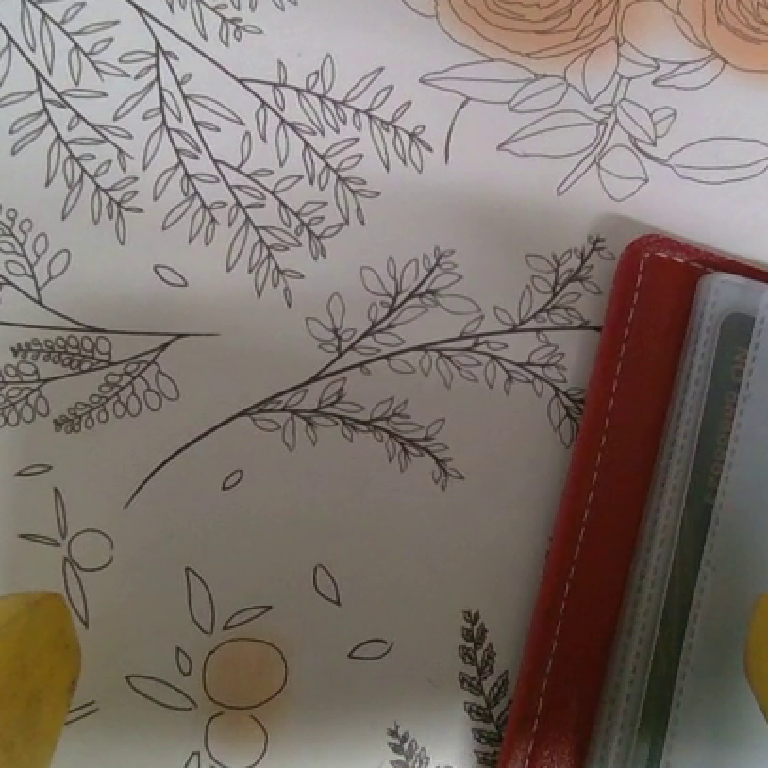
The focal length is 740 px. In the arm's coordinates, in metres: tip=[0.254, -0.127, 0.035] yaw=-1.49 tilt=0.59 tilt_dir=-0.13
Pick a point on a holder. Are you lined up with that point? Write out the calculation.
Holder: at (601, 519)
Spot straight below the gripper: (418, 585)
Gap right in the image ~ 0.028 m
Gap up in the image ~ 0.010 m
Image right, in the arm's axes = (cos(yaw), sin(yaw)) = (cos(-1.49), sin(-1.49)) = (0.081, -0.997)
Image up, in the arm's axes = (-sin(yaw), cos(yaw)) = (0.997, 0.081)
Move = gap right * image right + gap up * image up = 0.028 * (0.081, -0.997) + 0.010 * (0.997, 0.081) = (0.012, -0.027) m
New position = tip + move = (0.254, -0.127) + (0.012, -0.027) = (0.266, -0.154) m
Length of the move = sqrt(0.012**2 + (-0.027)**2) = 0.030 m
Lined up (within 0.02 m)? 0.030 >= 0.02, so no
